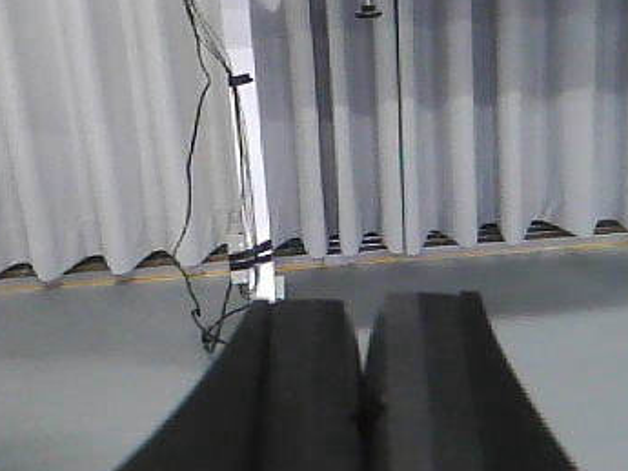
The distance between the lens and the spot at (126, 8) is 186.1 cm.
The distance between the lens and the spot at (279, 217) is 210.2 cm.
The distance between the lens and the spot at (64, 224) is 210.0 cm.
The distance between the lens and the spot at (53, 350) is 189.1 cm.
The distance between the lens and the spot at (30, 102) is 195.4 cm.
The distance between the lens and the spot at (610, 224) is 214.8 cm.
